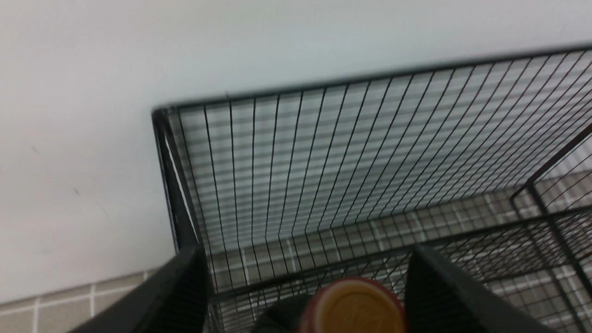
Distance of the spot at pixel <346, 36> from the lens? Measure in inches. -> about 8.6 in
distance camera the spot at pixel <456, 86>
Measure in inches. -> about 11.6 in
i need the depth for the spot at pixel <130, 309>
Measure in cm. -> about 8.1 cm
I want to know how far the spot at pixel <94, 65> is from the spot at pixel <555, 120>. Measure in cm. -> about 37.8 cm
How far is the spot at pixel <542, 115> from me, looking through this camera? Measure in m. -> about 0.363 m
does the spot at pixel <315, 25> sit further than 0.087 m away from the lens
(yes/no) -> yes
